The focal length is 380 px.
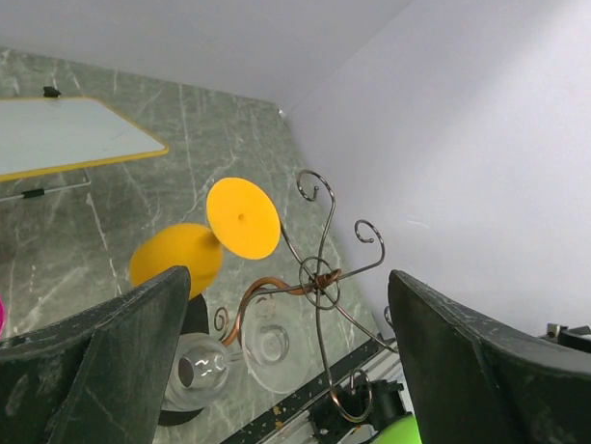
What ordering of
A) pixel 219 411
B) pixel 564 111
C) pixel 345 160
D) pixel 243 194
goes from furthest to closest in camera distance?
pixel 345 160 > pixel 564 111 > pixel 219 411 > pixel 243 194

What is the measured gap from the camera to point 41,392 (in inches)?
2.37

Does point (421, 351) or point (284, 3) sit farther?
point (284, 3)

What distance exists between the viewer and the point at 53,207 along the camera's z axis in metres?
0.55

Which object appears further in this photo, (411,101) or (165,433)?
(411,101)

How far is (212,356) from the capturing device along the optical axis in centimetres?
32.5

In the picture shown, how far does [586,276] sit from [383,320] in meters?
0.45

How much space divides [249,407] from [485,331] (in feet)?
2.04

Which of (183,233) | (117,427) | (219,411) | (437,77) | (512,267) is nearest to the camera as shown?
(117,427)

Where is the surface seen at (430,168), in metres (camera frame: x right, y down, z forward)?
(0.318, -0.126, 0.893)

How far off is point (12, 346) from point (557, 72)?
0.92 meters

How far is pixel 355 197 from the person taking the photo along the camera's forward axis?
1.03 metres

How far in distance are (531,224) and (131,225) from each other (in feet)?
2.53

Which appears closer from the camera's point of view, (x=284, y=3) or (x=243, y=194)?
(x=243, y=194)

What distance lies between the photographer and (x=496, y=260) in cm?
82.0

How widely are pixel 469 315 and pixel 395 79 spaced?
0.93 m

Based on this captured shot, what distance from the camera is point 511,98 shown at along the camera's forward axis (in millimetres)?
776

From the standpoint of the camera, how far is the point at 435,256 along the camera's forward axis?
90.5 centimetres

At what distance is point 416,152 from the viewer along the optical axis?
91.1 centimetres

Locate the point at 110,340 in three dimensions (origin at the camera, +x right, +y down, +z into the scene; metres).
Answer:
(-0.041, 0.026, 0.082)

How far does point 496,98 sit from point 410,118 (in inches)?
7.46

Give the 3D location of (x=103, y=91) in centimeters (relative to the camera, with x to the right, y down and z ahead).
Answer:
(-36.1, -24.6, 70.1)

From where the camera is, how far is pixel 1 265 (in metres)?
0.47
